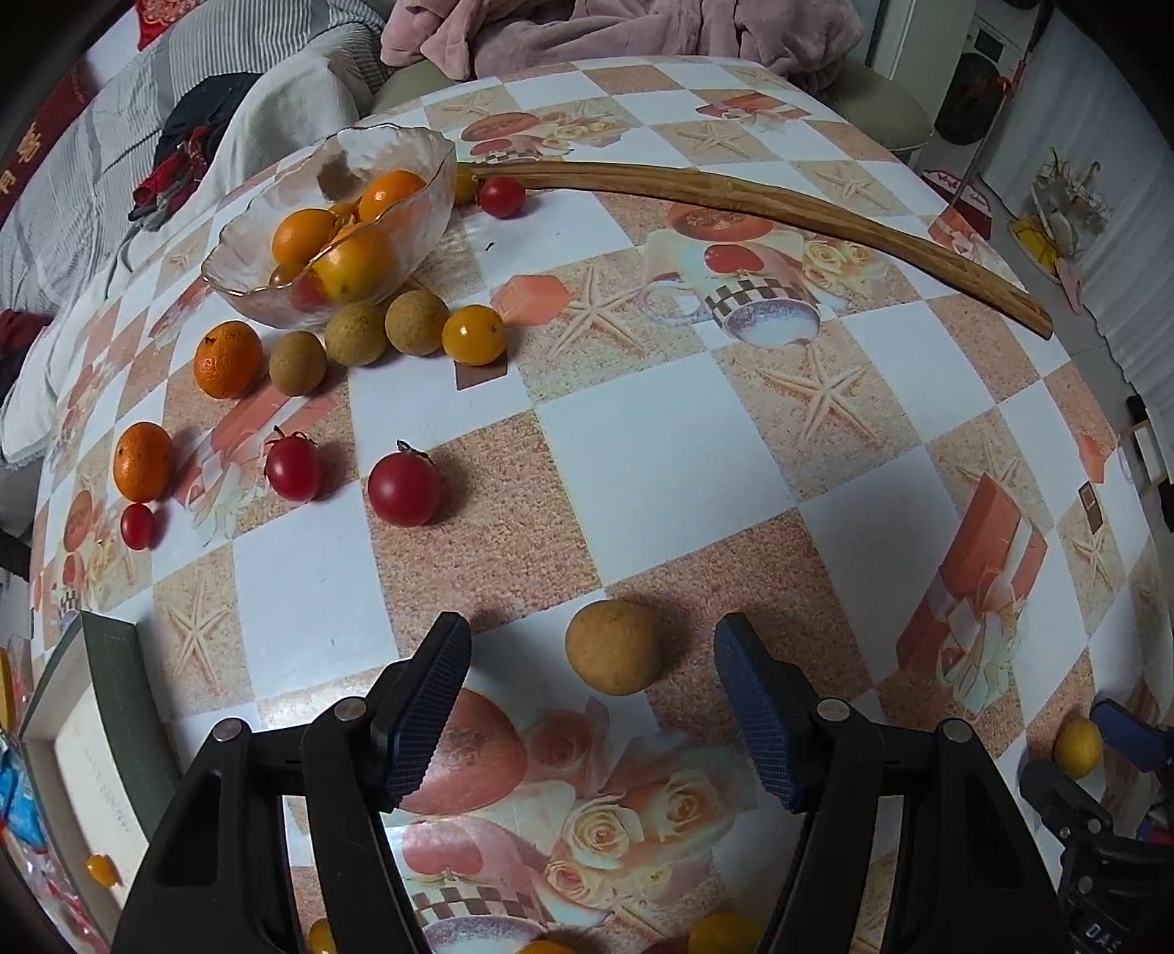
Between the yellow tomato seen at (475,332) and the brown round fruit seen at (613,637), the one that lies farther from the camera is the yellow tomato.
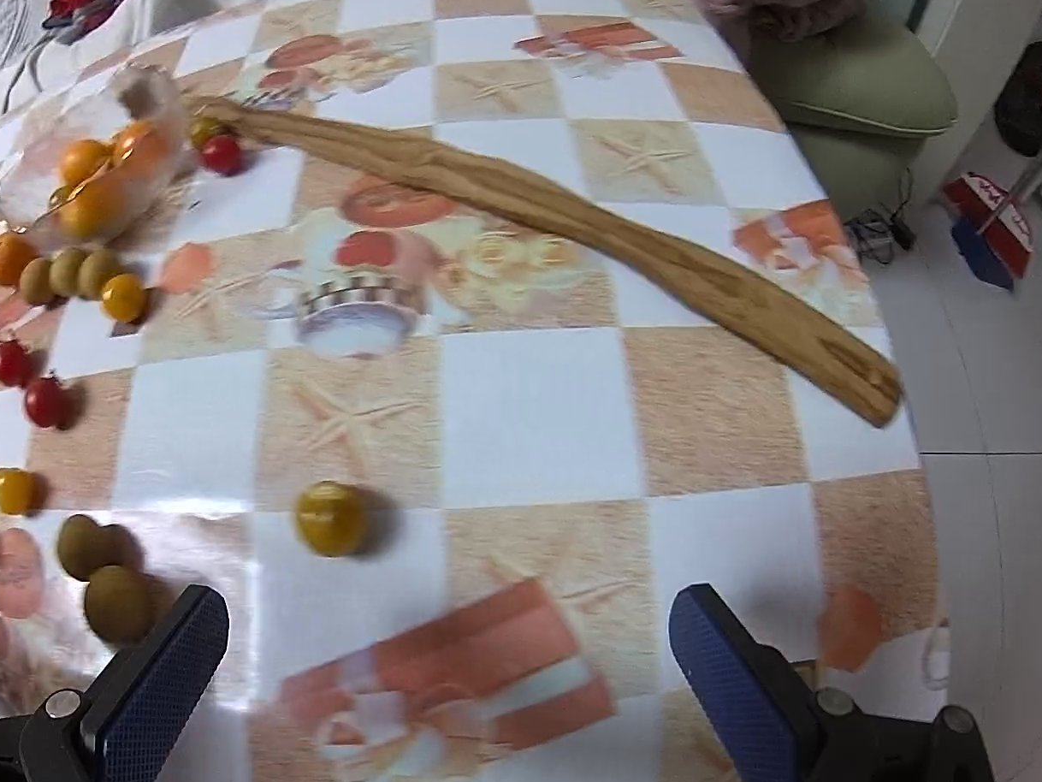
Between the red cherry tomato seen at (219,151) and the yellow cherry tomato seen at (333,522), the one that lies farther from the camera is the red cherry tomato.
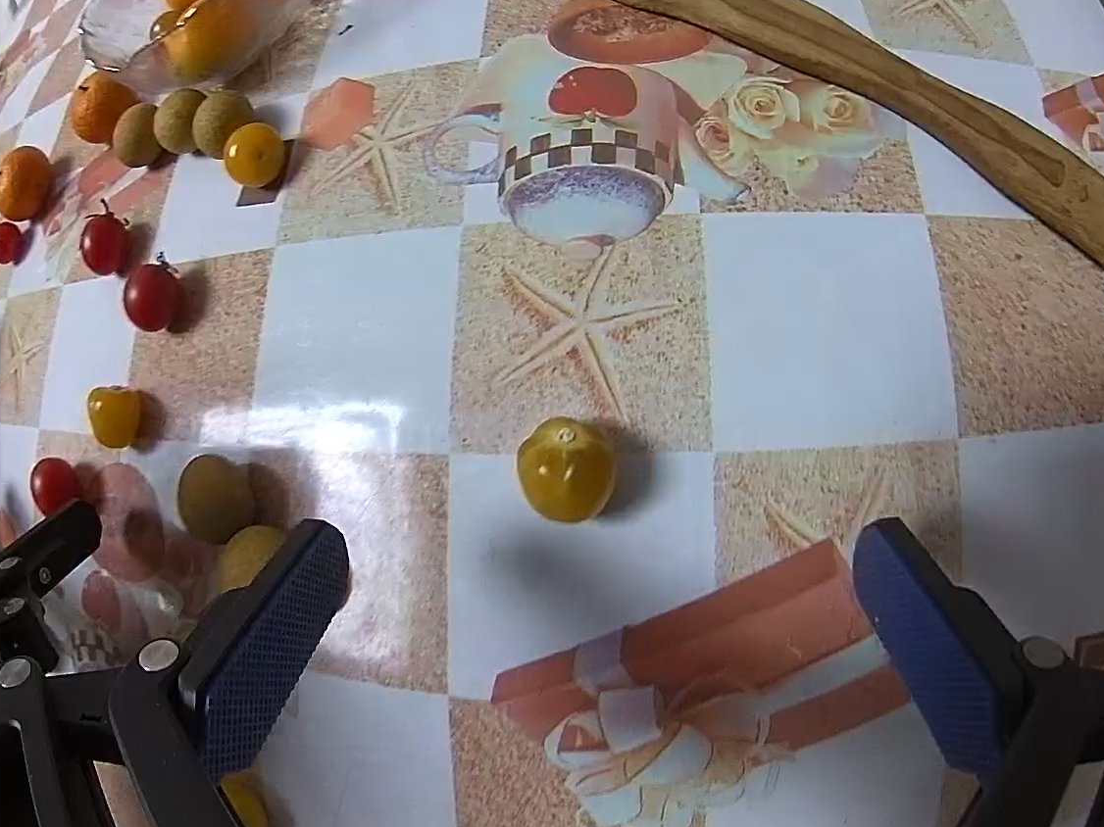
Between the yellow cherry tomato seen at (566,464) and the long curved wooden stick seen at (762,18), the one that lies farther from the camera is the long curved wooden stick.
